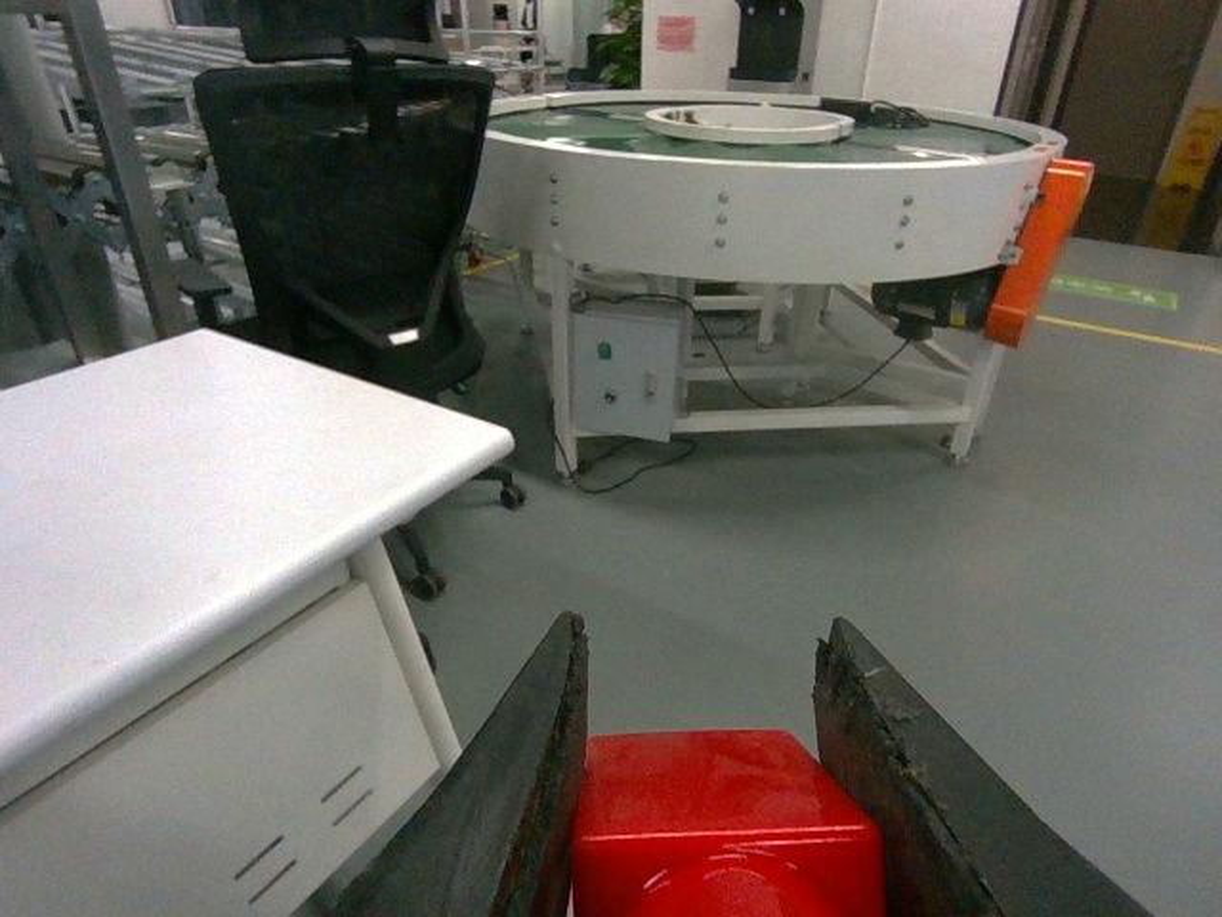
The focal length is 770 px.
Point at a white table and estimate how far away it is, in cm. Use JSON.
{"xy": [174, 497], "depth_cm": 61.7}
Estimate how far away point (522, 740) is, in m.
0.074
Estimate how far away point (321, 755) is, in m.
0.685
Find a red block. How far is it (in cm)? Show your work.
Location: (726, 824)
Edge pixels: (577, 823), (873, 823)
Span in the image = 873 - 577 = 296 px
True span ~ 3.1 cm
Depth = focal length * true span / span in the image = 770 * 3.1 / 296 = 8.1 cm
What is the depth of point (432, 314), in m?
1.490
